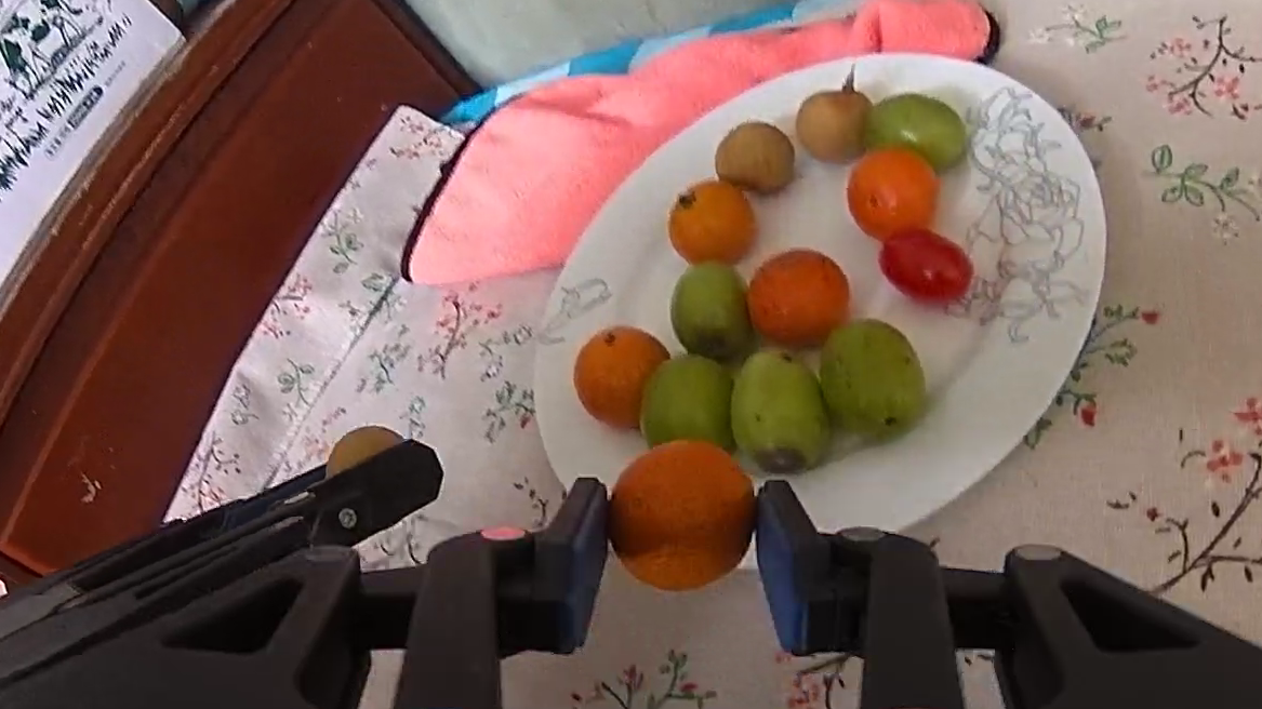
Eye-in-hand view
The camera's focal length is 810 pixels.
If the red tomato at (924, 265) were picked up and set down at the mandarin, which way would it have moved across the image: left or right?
left
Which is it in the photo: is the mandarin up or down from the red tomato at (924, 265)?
down
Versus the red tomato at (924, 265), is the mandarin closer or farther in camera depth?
closer
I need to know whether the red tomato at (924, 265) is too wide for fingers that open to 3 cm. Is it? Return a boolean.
false
